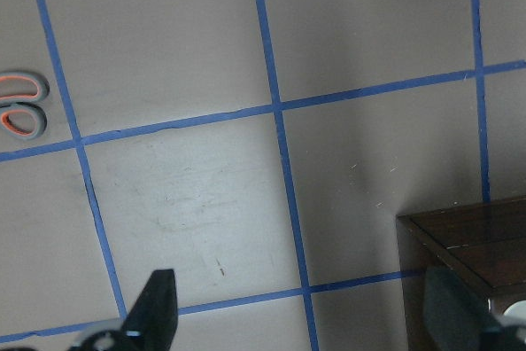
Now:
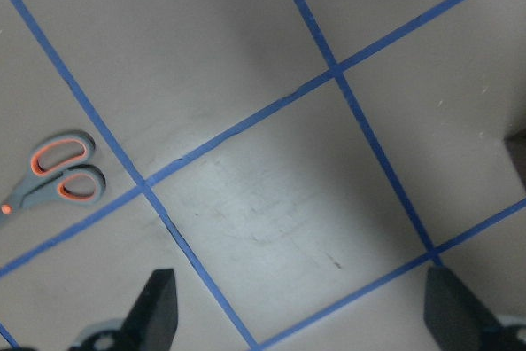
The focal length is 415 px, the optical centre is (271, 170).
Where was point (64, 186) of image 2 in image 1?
[7, 116]
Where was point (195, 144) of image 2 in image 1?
[136, 123]
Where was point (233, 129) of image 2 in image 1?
[173, 123]
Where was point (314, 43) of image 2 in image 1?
[266, 79]
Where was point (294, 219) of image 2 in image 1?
[198, 218]
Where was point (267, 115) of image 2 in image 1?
[207, 122]
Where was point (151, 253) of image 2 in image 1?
[63, 202]
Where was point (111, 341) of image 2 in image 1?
on the gripper
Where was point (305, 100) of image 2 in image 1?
[242, 122]
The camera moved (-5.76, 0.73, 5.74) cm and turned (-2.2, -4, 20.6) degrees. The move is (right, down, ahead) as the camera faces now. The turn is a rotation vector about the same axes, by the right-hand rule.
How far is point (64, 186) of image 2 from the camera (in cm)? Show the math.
In image 1: (7, 116)
Lens distortion: small
Corrected for the turn = (7, 116) rotated by (2.2, 4, -20.6) degrees = (40, 190)
Parallax in x = 40 - 64 = -24 px
Pixels from centre = 40 - 271 = -231 px
Depth = (focal length × move right - pixels from centre × move ahead) / parallax = (415 × (-5.76) - (-231) × 5.74) / (-24) = (-2390.4 - (-1325.94)) / (-24) = -1064.46 / (-24) = 44.4 cm
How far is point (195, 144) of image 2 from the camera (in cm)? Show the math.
In image 1: (136, 123)
Lens distortion: small
Corrected for the turn = (136, 123) rotated by (2.2, 4, -20.6) degrees = (156, 153)
Parallax in x = 156 - 195 = -39 px
Pixels from centre = 156 - 271 = -115 px
Depth = (focal length × move right - pixels from centre × move ahead) / parallax = (415 × (-5.76) - (-115) × 5.74) / (-39) = (-2390.4 - (-660.1)) / (-39) = -1730.3 / (-39) = 44.4 cm
